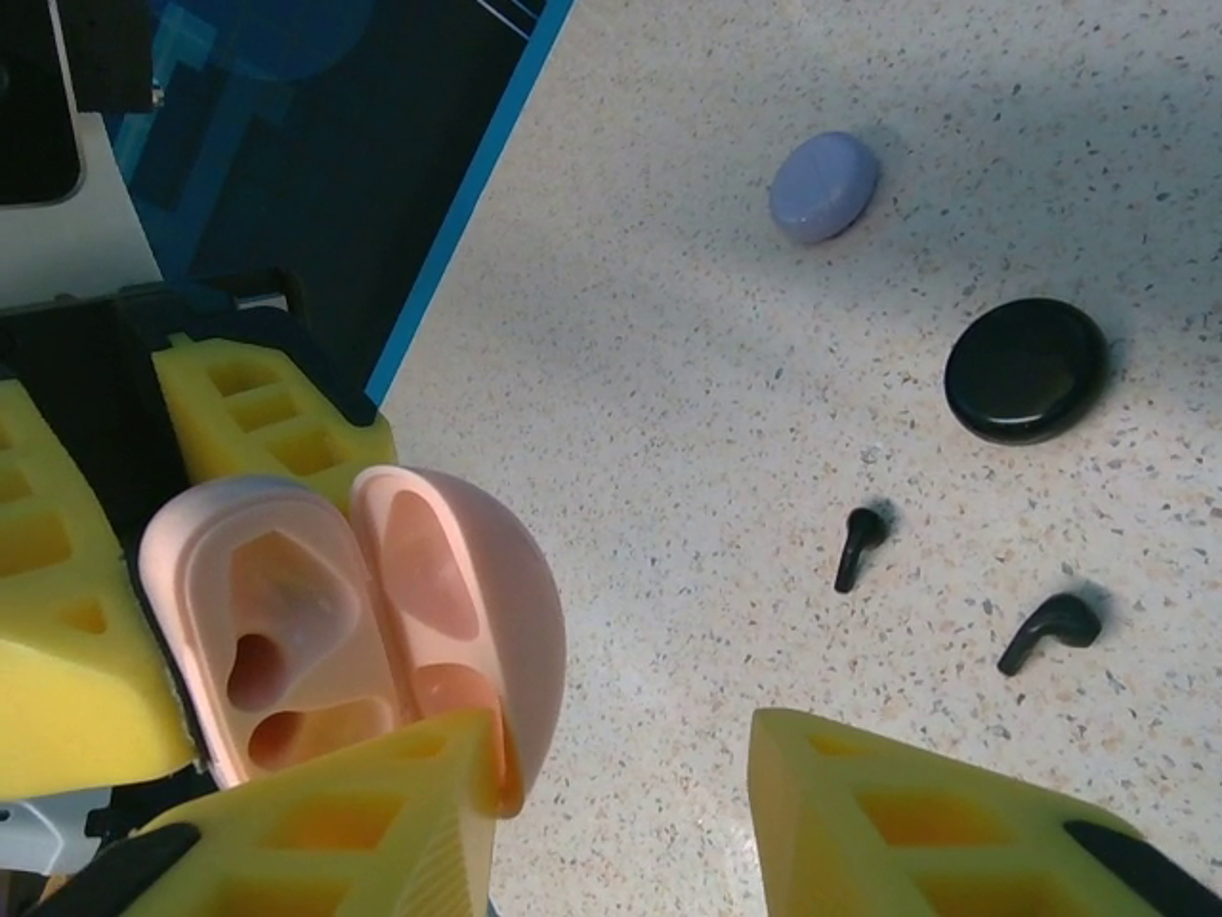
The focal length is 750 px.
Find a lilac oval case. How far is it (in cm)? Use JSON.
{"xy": [825, 182], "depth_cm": 32.1}
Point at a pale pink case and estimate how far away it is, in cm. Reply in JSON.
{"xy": [319, 631], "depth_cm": 8.9}
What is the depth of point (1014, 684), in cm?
23.0
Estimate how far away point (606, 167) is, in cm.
49.5
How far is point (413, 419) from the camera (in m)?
0.602
